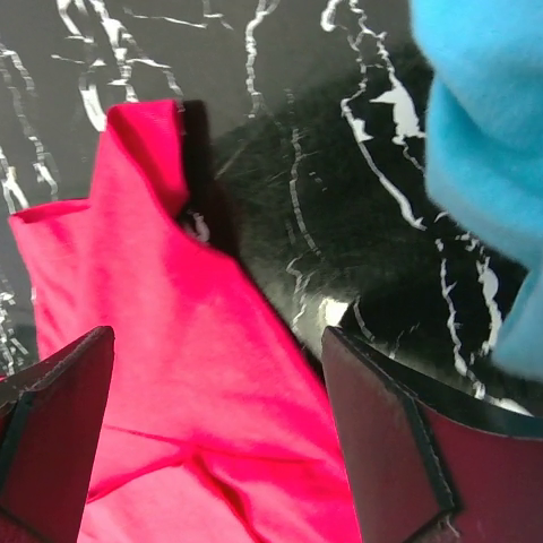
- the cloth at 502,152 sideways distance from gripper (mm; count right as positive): +50
